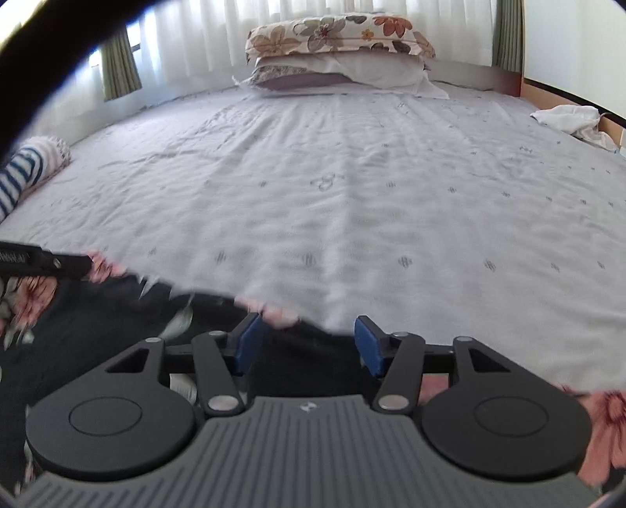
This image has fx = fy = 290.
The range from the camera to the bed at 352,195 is 344 millimeters.
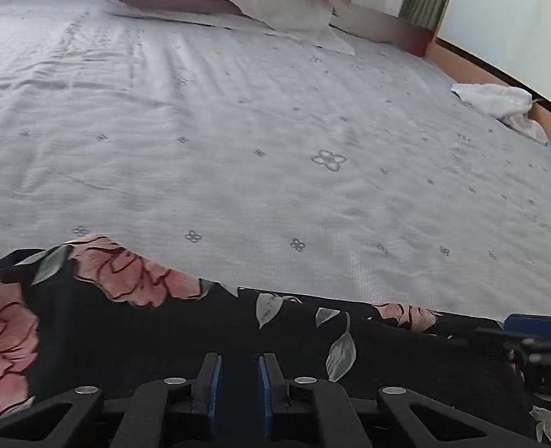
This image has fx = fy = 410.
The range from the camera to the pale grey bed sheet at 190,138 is 434 millimeters.
